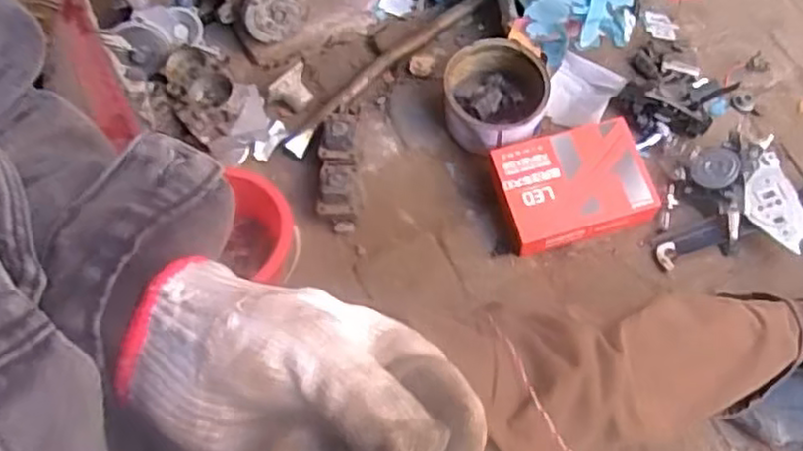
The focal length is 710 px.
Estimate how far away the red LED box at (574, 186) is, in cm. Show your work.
Opposite edges: (499, 204), (646, 162)
Physical size ≈ 22.1 cm
Apparent size = √((646 − 499)² + (204 − 162)²) = 153 px
Depth = focal length × physical size ÷ apparent size = 710 × 22.1 ÷ 153 = 102.6 cm
